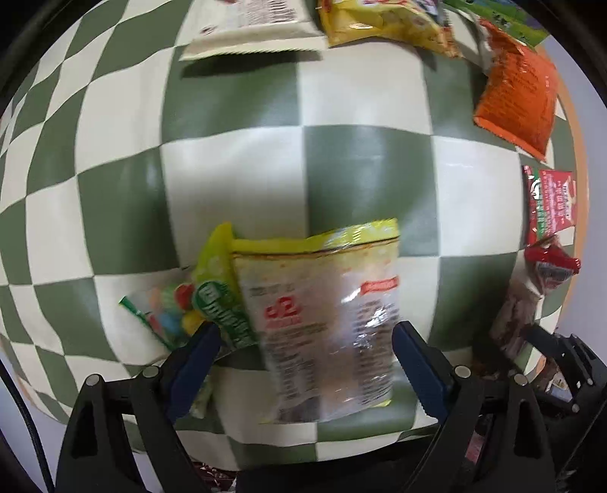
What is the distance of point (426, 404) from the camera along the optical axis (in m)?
0.063

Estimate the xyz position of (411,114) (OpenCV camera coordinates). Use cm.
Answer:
(5.2, -6.6, 8.4)

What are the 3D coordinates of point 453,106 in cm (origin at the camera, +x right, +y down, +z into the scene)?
(8.0, -7.8, 8.2)

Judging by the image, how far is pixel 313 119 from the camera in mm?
88

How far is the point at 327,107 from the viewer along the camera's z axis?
8.7cm

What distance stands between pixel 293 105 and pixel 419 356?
11.8cm

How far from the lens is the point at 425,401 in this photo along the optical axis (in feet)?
0.212

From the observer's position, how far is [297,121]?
0.088m

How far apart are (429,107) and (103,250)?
0.187 metres

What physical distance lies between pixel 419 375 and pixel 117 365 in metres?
0.176

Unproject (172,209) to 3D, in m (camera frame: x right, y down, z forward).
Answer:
(-0.060, -0.022, 0.097)

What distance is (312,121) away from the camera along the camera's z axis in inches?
3.48

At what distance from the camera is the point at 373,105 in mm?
85

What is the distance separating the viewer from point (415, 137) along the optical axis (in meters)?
0.088

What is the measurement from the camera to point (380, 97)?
0.083 metres
